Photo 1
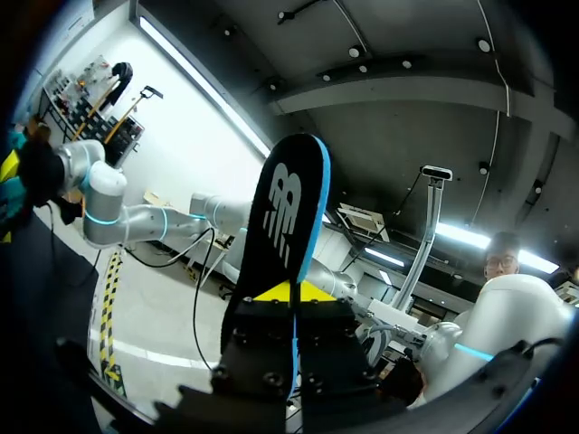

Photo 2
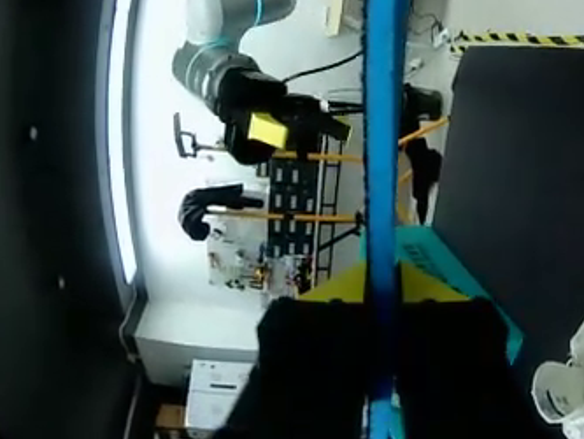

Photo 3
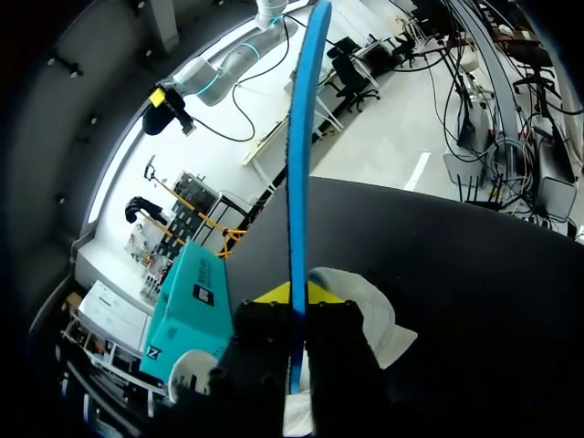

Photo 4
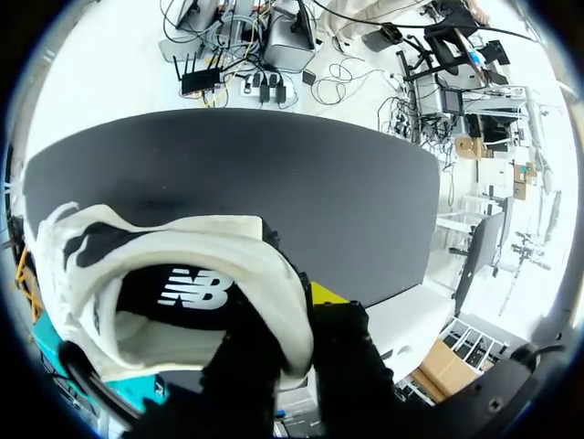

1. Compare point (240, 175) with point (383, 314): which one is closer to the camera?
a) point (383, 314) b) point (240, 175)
b)
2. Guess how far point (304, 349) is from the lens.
0.2 feet
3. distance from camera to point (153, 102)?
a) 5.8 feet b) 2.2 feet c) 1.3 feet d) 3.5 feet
b)
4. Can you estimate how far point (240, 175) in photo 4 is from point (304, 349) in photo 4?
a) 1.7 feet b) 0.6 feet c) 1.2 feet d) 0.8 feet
d)
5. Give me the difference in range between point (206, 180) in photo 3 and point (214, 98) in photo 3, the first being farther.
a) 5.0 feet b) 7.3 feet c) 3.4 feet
b)
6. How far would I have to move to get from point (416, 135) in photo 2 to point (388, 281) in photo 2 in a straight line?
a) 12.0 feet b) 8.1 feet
b)
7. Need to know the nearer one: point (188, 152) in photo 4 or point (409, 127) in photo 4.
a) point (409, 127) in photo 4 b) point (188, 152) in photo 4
b)
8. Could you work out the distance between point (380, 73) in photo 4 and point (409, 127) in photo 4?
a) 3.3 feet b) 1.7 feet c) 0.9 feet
b)
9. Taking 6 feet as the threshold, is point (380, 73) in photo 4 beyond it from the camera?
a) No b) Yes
a)
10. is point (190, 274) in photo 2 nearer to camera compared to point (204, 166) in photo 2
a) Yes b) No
b)
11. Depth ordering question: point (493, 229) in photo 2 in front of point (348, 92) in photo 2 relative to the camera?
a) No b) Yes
b)
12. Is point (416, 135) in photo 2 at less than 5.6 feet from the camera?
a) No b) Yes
a)
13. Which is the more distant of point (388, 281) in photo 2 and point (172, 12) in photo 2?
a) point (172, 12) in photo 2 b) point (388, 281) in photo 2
a)
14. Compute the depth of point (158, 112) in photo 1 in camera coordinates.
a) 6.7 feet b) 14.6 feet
a)
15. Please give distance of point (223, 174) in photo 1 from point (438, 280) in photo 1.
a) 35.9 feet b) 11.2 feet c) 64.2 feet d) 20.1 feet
d)
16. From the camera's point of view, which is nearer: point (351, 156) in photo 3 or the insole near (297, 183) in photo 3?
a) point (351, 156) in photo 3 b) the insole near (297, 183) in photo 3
b)
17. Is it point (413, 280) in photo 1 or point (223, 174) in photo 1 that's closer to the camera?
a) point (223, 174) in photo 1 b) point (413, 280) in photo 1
b)
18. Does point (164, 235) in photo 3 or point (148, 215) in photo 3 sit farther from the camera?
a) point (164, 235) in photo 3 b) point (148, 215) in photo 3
a)
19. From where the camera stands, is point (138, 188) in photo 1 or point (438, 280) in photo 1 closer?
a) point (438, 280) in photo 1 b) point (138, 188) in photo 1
b)
